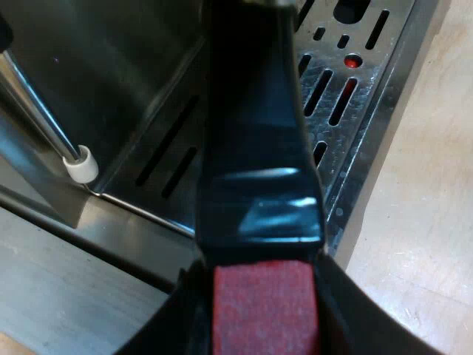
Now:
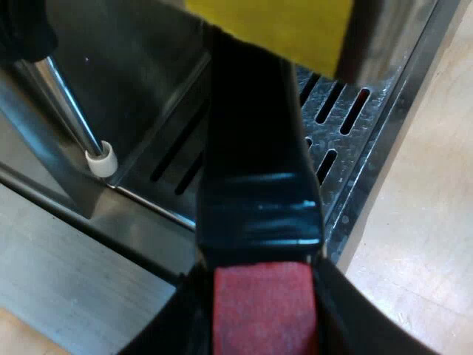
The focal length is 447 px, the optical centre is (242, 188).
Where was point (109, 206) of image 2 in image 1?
[94, 214]
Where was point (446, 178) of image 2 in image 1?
[445, 166]
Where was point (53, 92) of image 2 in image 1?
[18, 91]
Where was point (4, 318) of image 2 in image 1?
out of view
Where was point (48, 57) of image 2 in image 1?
[5, 51]
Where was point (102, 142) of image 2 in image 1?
[79, 146]
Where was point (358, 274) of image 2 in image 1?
[360, 270]
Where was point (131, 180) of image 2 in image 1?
[116, 186]
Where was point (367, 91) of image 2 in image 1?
[355, 80]
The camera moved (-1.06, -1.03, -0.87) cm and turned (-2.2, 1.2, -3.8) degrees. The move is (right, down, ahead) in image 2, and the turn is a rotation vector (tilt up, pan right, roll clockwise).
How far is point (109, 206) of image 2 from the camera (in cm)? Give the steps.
Match in image 1: (94, 214)
Lens distortion: small
With the camera's turn undone = (94, 214) rotated by (2.2, -1.2, 3.8) degrees = (83, 187)
Shift in x = 83 - 109 = -26 px
Pixels from centre = 83 - 242 = -159 px
Depth = (focal length * move right - pixels from centre * move ahead) / shift = (447 * (-1.06) - (-159) * (-0.87)) / (-26) = (-473.82 - 138.33) / (-26) = -612.15 / (-26) = 23.5 cm
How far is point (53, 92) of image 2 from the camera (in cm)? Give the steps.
Match in image 1: (18, 91)
Lens distortion: small
With the camera's turn undone = (18, 91) rotated by (2.2, -1.2, 3.8) degrees = (12, 56)
Shift in x = 12 - 53 = -41 px
Pixels from centre = 12 - 242 = -230 px
Depth = (focal length * move right - pixels from centre * move ahead) / shift = (447 * (-1.06) - (-230) * (-0.87)) / (-41) = (-473.82 - 200.1) / (-41) = -673.92 / (-41) = 16.4 cm
